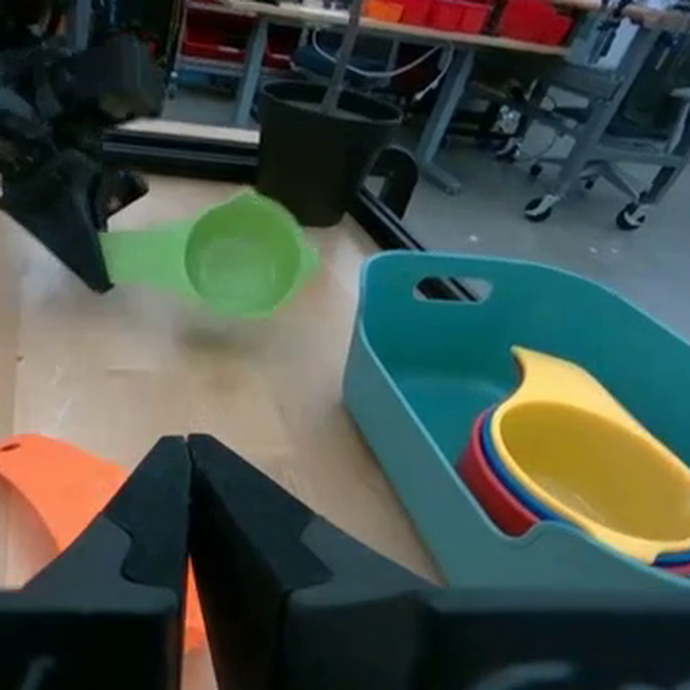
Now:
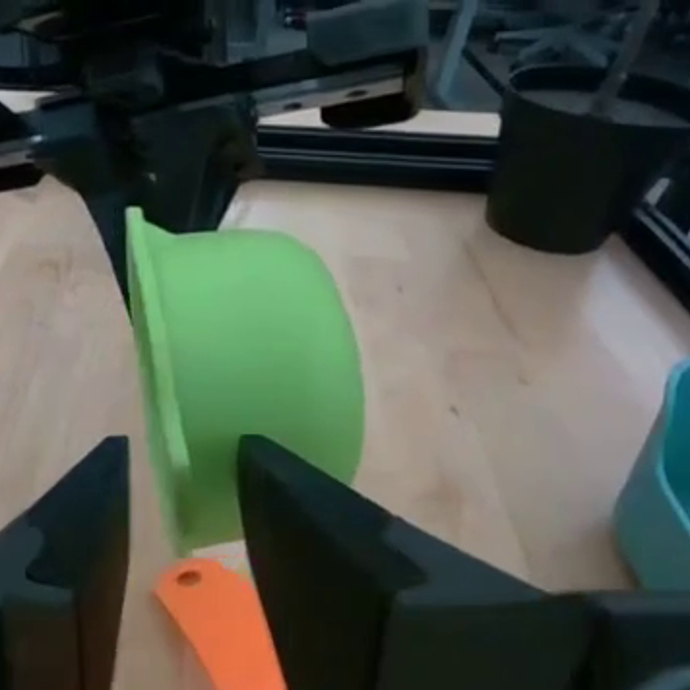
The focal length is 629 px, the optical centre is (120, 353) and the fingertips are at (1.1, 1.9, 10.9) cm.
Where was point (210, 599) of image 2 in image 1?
[32, 461]
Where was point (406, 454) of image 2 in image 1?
[192, 360]
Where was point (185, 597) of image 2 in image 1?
[9, 461]
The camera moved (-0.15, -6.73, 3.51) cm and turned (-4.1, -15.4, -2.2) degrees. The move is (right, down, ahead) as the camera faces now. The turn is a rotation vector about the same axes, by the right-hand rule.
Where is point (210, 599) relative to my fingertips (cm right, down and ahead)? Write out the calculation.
In image 1: (32, 461)
Lens distortion: small
Without the rotation = (32, 461) rotated by (4.1, 15.4, 2.2) degrees = (199, 415)
Parallax in y = 415 - 599 = -184 px
Pixels from centre = 415 - 353 = 62 px
Depth = (focal length · move down - pixels from centre · move ahead) / parallax = (629 · (-6.73) - 62 · 3.51) / (-184) = (-4233.17 - 217.62) / (-184) = -4450.79 / (-184) = 24.2 cm
Right of the camera = (x - centre x) · depth / focal length = (210 - 120) · 24.2 / 629 = 3.5 cm
Down from the camera = (y - centre y) · depth / focal length = (599 - 353) · 24.2 / 629 = 9.5 cm
From the fingertips = (right, down, depth) - fingertips = (3.5, 9.5, 24.2) - (1.1, 1.9, 10.9) = (2.4, 7.6, 13.3) cm
Would closing now pinch that exact spot? no
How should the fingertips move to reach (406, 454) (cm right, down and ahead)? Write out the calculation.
In image 1: (192, 360)
Lens distortion: small
Without the rotation = (192, 360) rotated by (4.1, 15.4, 2.2) degrees = (374, 320)
Parallax in y = 320 - 454 = -134 px
Pixels from centre = 320 - 353 = -33 px
Depth = (focal length · move down - pixels from centre · move ahead) / parallax = (629 · (-6.73) - (-33) · 3.51) / (-134) = (-4233.17 - (-115.83)) / (-134) = -4117.34 / (-134) = 30.7 cm
Right of the camera = (x - centre x) · depth / focal length = (406 - 120) · 30.7 / 629 = 14.0 cm
Down from the camera = (y - centre y) · depth / focal length = (454 - 353) · 30.7 / 629 = 4.9 cm
From the fingertips = (right, down, depth) - fingertips = (14.0, 4.9, 30.7) - (1.1, 1.9, 10.9) = (12.9, 3.0, 19.8) cm
Would closing now pinch that exact spot? no
